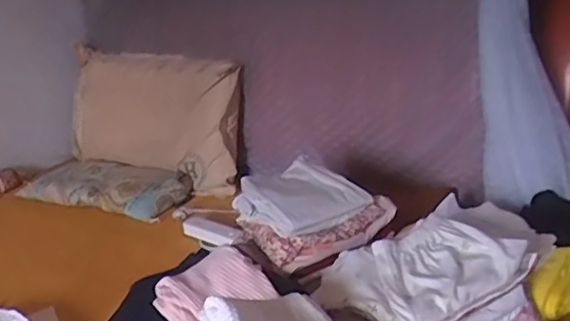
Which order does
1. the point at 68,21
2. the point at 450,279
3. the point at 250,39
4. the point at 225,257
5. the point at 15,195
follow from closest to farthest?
the point at 450,279 < the point at 225,257 < the point at 250,39 < the point at 15,195 < the point at 68,21

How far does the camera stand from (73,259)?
4.578 feet

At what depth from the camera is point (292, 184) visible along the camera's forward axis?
1.03 metres

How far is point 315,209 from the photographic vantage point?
949 mm

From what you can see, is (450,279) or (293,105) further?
(293,105)

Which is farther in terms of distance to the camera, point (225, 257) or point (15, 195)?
point (15, 195)

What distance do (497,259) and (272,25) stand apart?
0.83 m

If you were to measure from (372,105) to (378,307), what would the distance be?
580mm

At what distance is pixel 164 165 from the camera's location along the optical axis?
1.69 meters

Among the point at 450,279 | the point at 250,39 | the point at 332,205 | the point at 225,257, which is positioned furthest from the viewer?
the point at 250,39

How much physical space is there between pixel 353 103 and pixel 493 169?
329 millimetres

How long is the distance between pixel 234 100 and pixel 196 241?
43.6 centimetres

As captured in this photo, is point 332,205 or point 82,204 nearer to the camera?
point 332,205

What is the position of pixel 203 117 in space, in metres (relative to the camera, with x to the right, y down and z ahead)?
(-0.219, -0.117, 1.523)

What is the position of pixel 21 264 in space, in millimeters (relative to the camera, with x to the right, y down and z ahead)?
(-652, 258, 1395)

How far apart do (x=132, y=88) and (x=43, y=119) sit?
390 millimetres

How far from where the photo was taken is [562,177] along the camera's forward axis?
1.09 meters

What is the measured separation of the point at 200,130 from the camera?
1543 mm

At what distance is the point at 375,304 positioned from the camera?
76.6cm

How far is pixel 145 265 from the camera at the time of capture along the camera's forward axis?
1.31 metres

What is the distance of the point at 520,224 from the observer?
39.72 inches

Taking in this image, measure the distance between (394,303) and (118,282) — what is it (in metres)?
0.77

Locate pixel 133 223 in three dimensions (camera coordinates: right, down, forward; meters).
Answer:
(-0.386, 0.161, 1.440)
